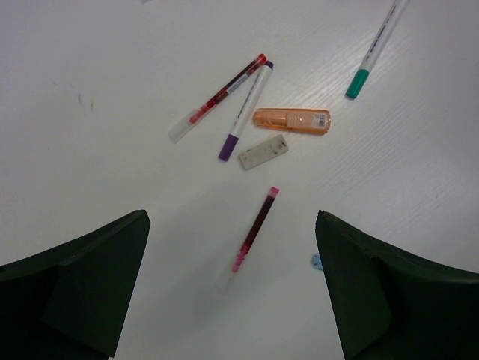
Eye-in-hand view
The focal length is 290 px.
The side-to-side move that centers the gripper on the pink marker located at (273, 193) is 0.044 meters right.
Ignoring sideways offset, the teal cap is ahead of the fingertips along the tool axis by 0.212 meters.
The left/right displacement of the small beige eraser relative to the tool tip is 0.045 meters right.
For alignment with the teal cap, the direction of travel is right.
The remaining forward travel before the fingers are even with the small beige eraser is 0.160 meters.
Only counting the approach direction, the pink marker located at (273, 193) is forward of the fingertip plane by 0.126 meters.
